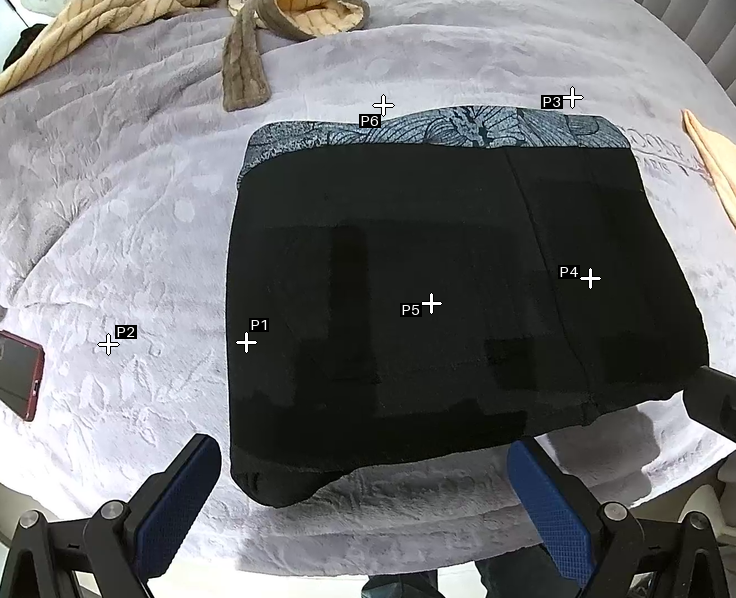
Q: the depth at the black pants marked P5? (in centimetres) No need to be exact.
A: around 16 centimetres
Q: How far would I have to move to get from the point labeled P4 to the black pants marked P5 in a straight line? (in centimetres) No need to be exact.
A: around 9 centimetres
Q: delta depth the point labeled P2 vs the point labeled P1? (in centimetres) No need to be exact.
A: around 4 centimetres
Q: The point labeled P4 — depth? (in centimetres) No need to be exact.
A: around 16 centimetres
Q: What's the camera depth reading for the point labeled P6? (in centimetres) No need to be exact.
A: around 27 centimetres
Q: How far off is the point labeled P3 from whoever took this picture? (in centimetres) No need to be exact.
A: around 27 centimetres
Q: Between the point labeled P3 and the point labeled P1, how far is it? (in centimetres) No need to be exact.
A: around 38 centimetres
